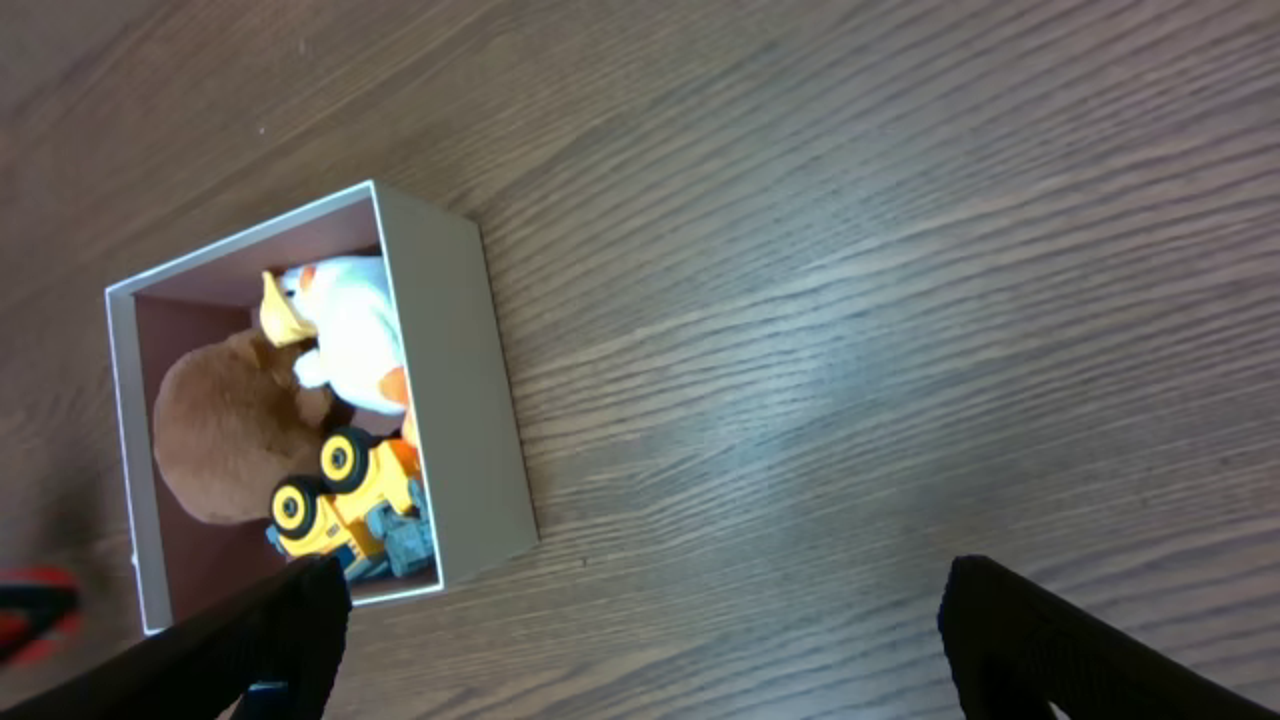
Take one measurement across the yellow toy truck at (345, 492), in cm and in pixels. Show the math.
True size ≈ 7.9 cm
Edges: (338, 431), (355, 578)
Size in the image = √((355 − 338)² + (578 − 431)²) = 148 px
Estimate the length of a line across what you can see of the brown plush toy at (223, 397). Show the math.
True size ≈ 8.9 cm
Edges: (193, 350), (276, 481)
Size in the image = √((276 − 193)² + (481 − 350)²) = 155 px
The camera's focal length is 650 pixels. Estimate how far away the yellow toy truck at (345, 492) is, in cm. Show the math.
Depth = focal length × true size ÷ size in the image = 650 × 7.9 ÷ 148 = 34.7 cm
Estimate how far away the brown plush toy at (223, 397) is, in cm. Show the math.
Depth = focal length × true size ÷ size in the image = 650 × 8.9 ÷ 155 = 37.3 cm
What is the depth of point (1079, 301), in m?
0.287
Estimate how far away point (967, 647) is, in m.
0.087
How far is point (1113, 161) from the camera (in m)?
0.286
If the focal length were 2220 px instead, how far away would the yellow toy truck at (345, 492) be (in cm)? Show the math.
Depth = focal length × true size ÷ size in the image = 2220 × 7.9 ÷ 148 = 118.5 cm
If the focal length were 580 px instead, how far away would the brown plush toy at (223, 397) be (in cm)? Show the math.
Depth = focal length × true size ÷ size in the image = 580 × 8.9 ÷ 155 = 33.3 cm
